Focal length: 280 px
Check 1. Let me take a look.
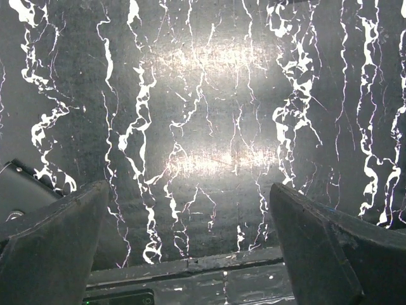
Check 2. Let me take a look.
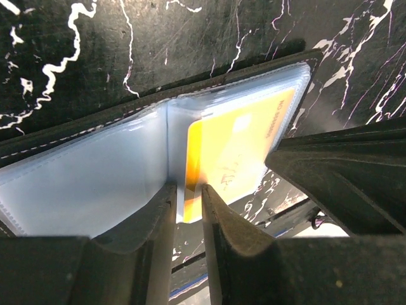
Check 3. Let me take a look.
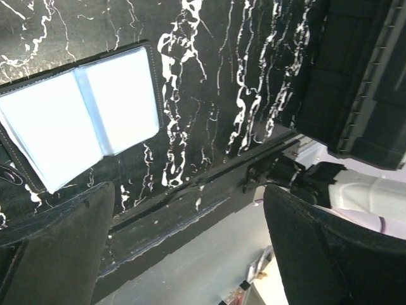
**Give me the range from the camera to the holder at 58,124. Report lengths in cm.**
23.5 cm

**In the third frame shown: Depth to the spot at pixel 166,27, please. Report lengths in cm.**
28.3 cm

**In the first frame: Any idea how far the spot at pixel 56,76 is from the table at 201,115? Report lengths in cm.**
18.7 cm

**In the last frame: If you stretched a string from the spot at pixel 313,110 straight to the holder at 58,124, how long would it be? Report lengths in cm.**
49.6 cm

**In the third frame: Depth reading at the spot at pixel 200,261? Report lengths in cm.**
59.1 cm

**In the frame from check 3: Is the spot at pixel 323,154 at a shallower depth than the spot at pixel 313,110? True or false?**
false

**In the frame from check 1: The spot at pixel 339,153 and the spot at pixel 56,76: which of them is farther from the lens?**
the spot at pixel 339,153

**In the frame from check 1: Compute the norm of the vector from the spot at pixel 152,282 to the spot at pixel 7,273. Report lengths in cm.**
38.3 cm

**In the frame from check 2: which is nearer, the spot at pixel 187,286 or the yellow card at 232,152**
the yellow card at 232,152

